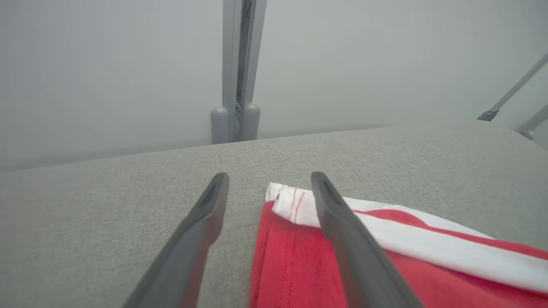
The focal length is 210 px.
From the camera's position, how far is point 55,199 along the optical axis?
0.490 ft

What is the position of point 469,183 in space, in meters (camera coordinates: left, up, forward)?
(-0.239, -0.025, 0.247)

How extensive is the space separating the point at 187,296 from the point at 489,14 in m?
0.829

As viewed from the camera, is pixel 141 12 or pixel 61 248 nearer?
pixel 61 248

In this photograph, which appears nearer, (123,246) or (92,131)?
(123,246)

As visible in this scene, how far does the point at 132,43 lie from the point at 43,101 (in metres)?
0.190

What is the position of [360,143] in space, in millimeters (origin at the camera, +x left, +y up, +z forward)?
(-114, 25, 272)

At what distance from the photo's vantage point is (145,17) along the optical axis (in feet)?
1.010

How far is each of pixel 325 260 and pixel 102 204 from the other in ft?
0.548

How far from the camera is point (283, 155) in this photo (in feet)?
0.750

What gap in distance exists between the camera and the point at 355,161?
24.0 cm

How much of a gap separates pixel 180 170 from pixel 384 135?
26.9 cm

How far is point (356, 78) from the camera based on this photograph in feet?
1.722

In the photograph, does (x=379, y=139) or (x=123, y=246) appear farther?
(x=379, y=139)

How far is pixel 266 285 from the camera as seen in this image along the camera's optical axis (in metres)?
0.128

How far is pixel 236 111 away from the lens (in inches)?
19.47

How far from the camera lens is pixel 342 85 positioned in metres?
0.528

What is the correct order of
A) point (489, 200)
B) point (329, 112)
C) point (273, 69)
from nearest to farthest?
point (489, 200) < point (273, 69) < point (329, 112)

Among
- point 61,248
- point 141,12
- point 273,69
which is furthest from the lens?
point 273,69

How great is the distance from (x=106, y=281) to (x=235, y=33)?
0.390 meters

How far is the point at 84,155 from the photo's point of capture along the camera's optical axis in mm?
436

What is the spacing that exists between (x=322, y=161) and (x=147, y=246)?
17.5 centimetres

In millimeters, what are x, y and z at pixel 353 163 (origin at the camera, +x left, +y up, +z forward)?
(-90, -1, 235)
